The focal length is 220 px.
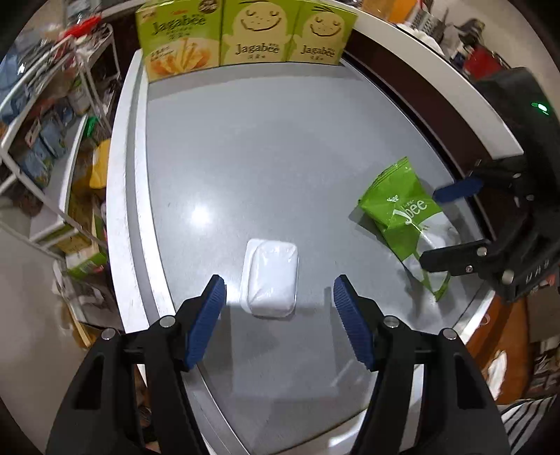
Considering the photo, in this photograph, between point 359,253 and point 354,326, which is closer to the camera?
point 354,326

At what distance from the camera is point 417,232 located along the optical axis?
132mm

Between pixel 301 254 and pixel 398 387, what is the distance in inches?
4.19

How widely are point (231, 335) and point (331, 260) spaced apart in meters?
0.082

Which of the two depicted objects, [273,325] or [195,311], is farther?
[273,325]

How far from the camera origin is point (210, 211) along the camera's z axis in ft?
0.471

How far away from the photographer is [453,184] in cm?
15.9

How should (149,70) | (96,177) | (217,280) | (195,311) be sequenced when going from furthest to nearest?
(96,177) → (149,70) → (217,280) → (195,311)

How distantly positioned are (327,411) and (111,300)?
80.0cm

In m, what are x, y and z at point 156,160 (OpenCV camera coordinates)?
(-0.102, -0.058, 0.152)

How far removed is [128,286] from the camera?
0.319ft

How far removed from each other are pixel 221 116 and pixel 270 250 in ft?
0.464

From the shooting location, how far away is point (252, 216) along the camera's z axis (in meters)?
0.147

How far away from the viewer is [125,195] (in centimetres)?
11.7

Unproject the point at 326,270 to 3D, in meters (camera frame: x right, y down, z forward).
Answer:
(0.033, 0.028, 0.141)

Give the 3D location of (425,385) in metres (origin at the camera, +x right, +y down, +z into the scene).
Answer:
(0.054, 0.058, 0.049)

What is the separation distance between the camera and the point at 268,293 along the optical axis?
0.402ft

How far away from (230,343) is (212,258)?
5.4 centimetres

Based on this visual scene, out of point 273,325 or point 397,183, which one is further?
point 397,183

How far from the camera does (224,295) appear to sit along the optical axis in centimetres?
11.0

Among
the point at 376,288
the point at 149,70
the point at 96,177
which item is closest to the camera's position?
the point at 376,288

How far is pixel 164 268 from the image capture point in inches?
4.83

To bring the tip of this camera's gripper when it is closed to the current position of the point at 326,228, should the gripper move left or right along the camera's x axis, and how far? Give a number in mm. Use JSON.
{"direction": "right", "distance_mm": 35}

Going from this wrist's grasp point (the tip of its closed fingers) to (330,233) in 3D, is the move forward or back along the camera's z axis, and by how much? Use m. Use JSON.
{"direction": "forward", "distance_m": 0.022}

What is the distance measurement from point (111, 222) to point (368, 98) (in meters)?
0.333

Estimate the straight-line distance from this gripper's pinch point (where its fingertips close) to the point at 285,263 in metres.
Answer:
0.014

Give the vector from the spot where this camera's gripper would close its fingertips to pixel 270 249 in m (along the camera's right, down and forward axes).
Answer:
(-0.005, -0.022, 0.004)
